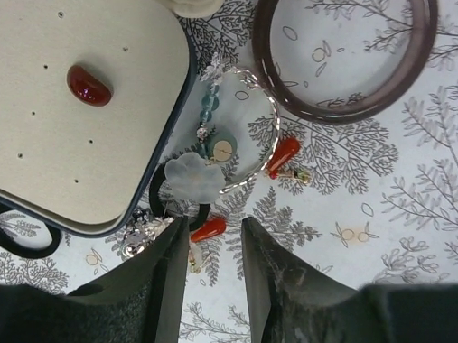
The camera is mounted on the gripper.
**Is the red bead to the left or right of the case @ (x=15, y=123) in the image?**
right

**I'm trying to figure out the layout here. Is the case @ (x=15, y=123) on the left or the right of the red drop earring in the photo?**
left

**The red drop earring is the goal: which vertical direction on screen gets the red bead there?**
down

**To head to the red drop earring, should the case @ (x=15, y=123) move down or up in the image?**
down

